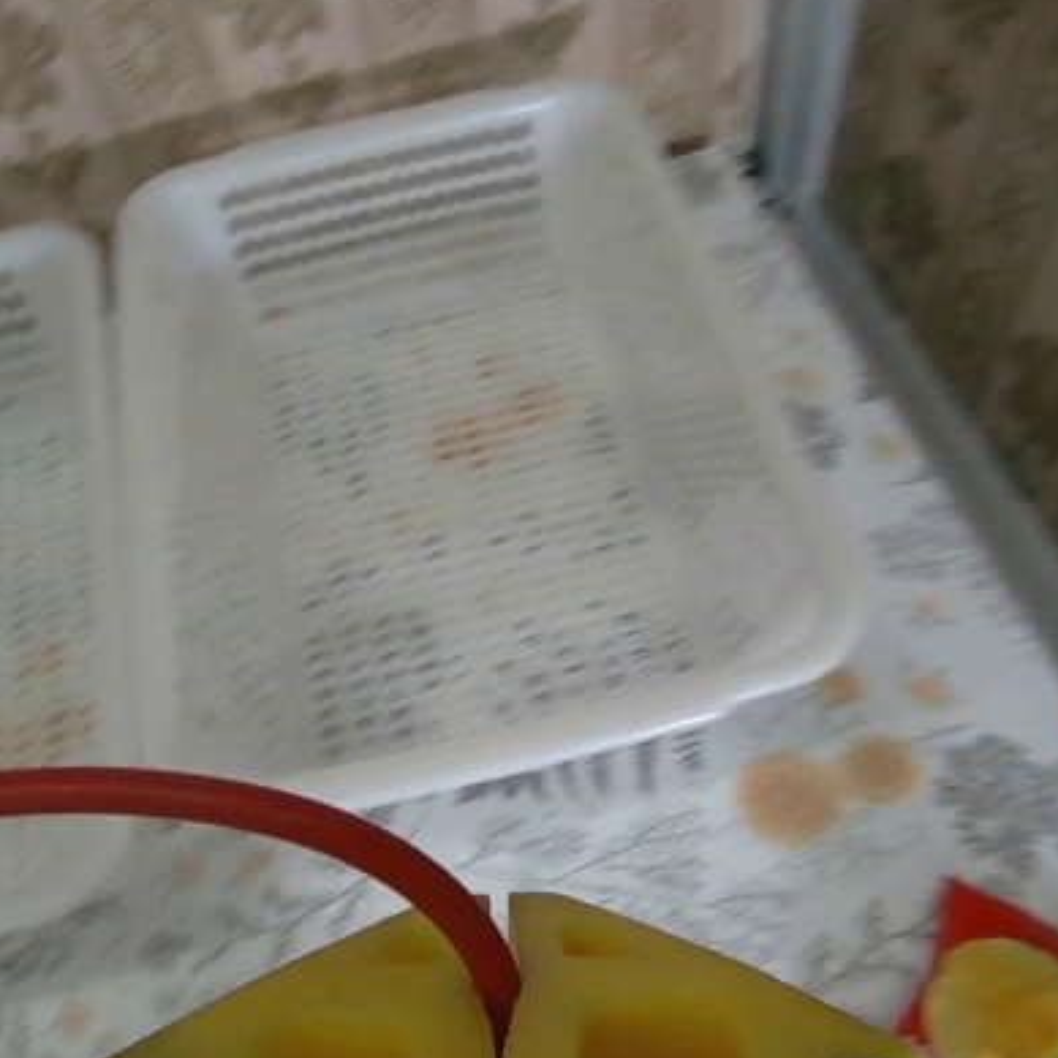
[request] Do you know how wide the white basket @ [480, 518] is (m)? Roughly is fine. Return JSON.
[reply] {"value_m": 0.26}
[request] What is the distance between the camera and the red snack packet (m)? Roughly is fine. Return JSON.
[reply] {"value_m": 0.37}
